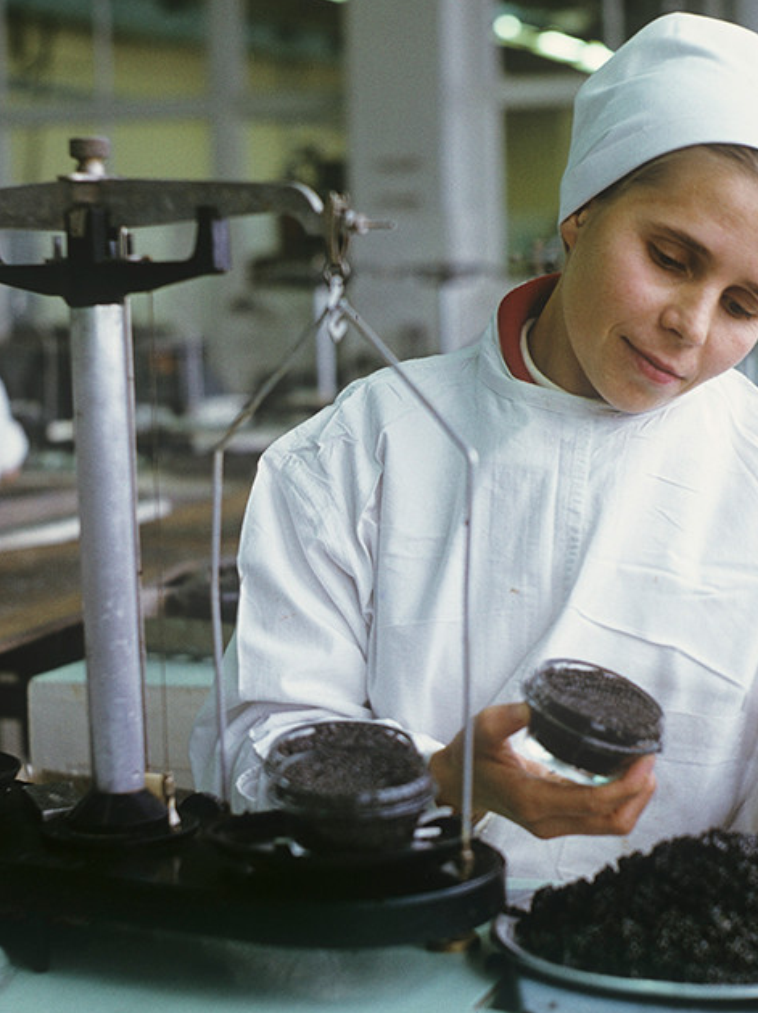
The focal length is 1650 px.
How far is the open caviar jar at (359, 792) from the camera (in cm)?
98.1
